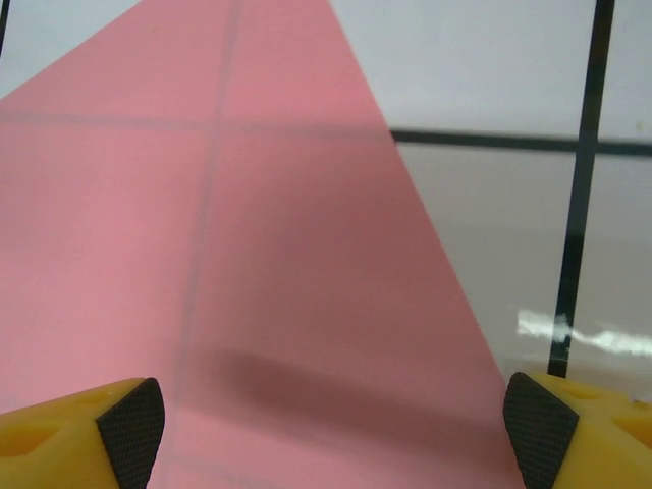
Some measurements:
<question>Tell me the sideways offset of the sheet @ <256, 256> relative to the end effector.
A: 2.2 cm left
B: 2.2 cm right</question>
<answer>A</answer>
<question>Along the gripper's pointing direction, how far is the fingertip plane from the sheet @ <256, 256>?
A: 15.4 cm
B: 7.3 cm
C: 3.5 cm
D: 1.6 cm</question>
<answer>C</answer>
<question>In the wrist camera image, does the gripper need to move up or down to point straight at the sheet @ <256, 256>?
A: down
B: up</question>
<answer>B</answer>
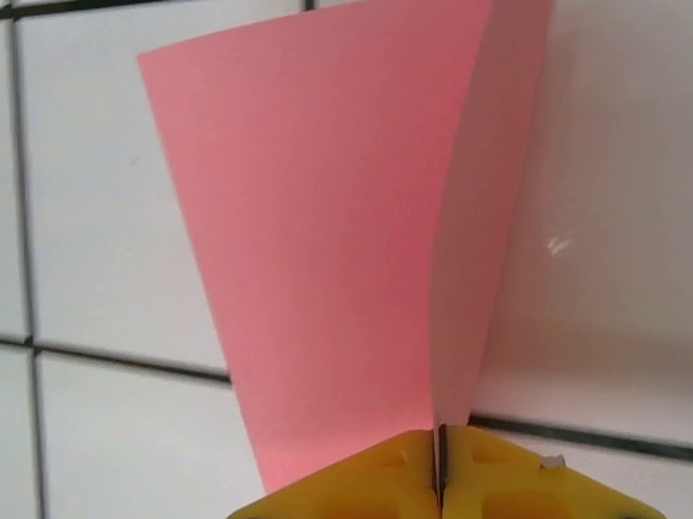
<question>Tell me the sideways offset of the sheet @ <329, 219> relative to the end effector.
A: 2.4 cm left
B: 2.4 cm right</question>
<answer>A</answer>
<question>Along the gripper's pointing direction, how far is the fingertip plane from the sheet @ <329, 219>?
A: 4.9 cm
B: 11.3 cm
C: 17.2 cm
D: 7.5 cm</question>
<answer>A</answer>
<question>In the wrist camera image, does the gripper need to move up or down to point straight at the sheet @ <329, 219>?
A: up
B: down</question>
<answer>A</answer>
